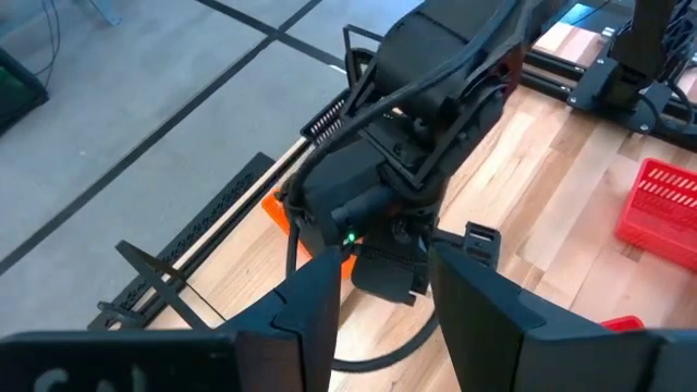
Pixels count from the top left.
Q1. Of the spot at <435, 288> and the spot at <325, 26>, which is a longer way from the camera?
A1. the spot at <325, 26>

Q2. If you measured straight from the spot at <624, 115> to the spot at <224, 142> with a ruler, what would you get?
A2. approximately 1.64m

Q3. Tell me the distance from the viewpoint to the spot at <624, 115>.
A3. approximately 0.55m

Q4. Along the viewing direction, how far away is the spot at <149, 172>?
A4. approximately 1.76m

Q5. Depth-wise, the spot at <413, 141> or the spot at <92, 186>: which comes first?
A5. the spot at <413, 141>

